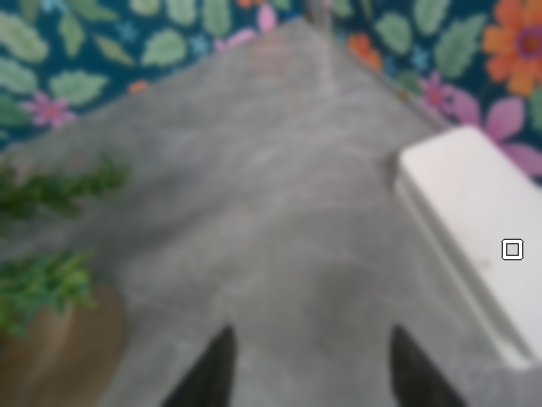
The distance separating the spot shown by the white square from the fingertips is 13.7 centimetres.
